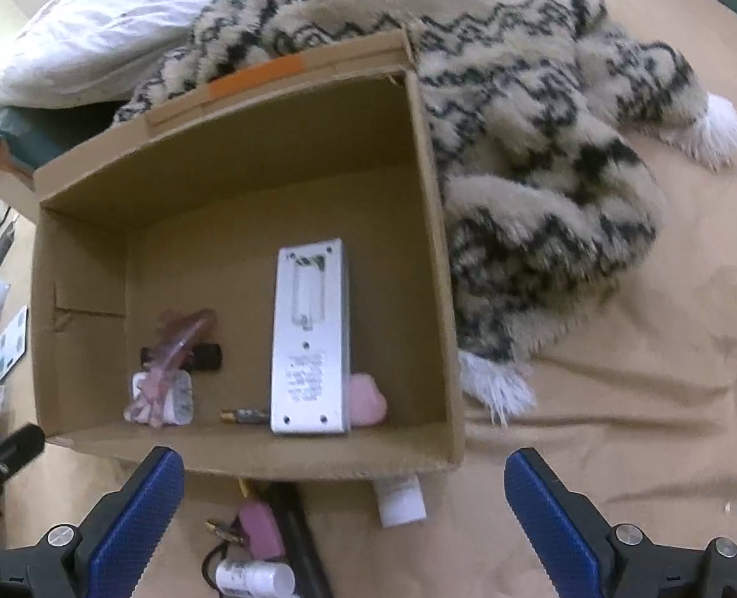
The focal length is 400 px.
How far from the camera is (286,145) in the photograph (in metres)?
0.233

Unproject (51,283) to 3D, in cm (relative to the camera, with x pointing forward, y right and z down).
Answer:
(23.6, -24.3, -1.9)

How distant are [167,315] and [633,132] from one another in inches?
17.91

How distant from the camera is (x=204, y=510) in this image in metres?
0.244

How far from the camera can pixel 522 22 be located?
0.274 metres

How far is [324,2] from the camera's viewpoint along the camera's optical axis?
0.335 m

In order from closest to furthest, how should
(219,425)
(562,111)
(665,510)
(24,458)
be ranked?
(24,458) < (665,510) < (562,111) < (219,425)

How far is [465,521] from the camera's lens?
207 millimetres

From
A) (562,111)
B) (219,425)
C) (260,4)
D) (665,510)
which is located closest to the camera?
(665,510)

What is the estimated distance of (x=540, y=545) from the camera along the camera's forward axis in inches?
3.12

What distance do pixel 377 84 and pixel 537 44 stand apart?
198 mm

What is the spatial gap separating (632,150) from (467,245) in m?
0.130

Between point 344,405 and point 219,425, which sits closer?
point 344,405

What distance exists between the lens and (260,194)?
0.295 metres

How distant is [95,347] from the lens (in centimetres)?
27.5

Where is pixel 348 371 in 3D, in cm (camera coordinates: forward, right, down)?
(23.8, -1.2, 4.4)

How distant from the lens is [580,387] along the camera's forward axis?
0.224 metres

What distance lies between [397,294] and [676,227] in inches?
9.38

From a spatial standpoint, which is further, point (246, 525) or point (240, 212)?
point (240, 212)

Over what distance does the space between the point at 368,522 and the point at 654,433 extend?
0.194 metres

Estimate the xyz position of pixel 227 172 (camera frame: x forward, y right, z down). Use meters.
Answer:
(0.255, -0.097, -0.090)

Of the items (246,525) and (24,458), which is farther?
(246,525)

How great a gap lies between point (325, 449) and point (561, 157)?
0.752ft
